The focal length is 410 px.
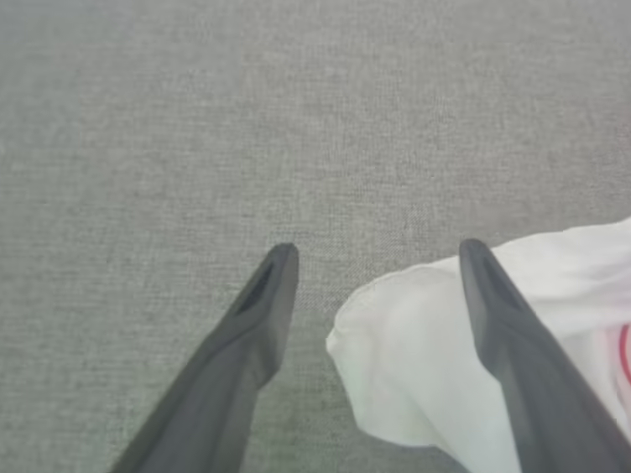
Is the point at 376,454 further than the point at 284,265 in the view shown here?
Yes

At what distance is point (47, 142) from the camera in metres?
0.200

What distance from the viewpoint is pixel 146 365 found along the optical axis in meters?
0.153

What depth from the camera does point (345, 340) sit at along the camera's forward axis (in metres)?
0.142

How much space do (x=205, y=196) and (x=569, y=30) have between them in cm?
22.2

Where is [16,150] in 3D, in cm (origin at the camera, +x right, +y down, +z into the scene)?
(-12.8, -3.7, 20.0)

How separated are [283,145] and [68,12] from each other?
0.157 metres

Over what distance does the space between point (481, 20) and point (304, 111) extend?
123mm

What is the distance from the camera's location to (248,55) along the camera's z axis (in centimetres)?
21.6

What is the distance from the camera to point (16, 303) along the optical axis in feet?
0.547

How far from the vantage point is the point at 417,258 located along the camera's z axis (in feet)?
0.517

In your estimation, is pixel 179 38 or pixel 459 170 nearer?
pixel 459 170

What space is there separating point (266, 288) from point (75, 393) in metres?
0.101

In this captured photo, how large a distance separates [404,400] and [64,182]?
0.528ft

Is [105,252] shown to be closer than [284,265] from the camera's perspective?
No

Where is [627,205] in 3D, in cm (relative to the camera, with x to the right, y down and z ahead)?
(13.7, -1.3, 15.8)

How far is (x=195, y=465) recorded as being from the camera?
0.062m

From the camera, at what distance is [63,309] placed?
16.4 centimetres

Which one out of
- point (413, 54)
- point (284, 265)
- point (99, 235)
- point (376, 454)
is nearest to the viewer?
point (284, 265)

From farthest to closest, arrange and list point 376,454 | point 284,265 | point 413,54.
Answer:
point 413,54, point 376,454, point 284,265

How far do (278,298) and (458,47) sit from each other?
0.618 ft

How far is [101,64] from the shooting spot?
222 millimetres

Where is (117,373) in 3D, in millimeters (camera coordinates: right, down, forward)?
(-65, 46, 153)
